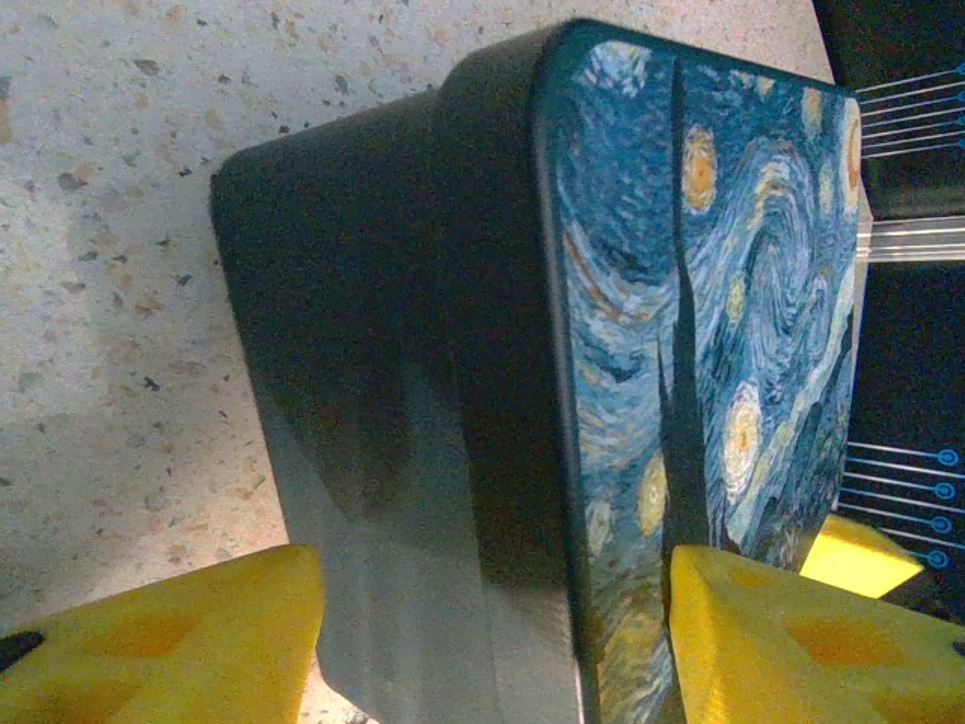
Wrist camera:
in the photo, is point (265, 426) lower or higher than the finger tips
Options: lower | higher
higher

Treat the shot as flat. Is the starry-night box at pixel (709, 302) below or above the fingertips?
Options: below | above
above

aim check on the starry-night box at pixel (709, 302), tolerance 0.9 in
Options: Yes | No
No

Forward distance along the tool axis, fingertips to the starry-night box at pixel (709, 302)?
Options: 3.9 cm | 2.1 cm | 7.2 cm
2.1 cm

